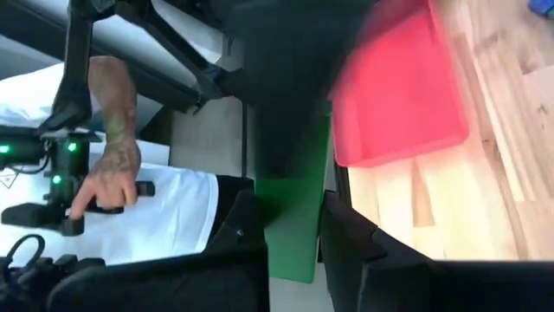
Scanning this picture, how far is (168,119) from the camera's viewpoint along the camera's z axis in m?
3.969

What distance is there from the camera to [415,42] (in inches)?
18.13

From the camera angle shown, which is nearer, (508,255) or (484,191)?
(508,255)

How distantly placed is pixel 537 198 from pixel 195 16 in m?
3.139

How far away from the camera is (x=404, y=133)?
17.61 inches

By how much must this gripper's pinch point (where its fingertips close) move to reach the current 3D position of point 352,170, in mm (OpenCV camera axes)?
(118, 8, 402)

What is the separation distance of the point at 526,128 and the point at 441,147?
9.4 cm

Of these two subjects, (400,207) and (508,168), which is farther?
(400,207)

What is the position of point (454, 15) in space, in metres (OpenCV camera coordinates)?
(0.262, -0.215, 0.424)

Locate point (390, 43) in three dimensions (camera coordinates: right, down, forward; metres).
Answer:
(0.194, -0.200, 0.497)

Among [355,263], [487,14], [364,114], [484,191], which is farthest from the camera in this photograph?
[364,114]

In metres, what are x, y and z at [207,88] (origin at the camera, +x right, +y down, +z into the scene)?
(-0.180, -0.161, 0.675)

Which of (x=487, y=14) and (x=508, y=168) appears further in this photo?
(x=487, y=14)

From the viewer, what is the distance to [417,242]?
40.4 centimetres

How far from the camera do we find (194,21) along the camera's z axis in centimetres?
287.6

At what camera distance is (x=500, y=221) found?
1.104ft

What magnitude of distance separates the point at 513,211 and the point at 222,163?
2.398 meters

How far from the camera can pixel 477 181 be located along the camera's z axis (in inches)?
14.26

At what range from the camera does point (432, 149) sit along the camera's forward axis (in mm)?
401

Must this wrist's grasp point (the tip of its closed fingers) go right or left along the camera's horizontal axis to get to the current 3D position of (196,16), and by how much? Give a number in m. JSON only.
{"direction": "left", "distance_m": 0.885}

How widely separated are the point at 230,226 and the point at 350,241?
31 mm

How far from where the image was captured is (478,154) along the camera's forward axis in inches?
14.45

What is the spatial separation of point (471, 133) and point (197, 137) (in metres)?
2.980

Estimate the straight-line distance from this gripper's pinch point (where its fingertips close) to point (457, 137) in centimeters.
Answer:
35.1

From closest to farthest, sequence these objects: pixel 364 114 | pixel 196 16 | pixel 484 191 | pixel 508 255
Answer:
pixel 508 255 < pixel 484 191 < pixel 364 114 < pixel 196 16

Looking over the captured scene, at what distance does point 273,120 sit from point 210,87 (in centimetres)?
63.4

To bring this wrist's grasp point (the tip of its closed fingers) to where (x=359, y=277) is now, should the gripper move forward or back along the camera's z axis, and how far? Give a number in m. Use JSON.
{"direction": "back", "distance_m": 0.045}
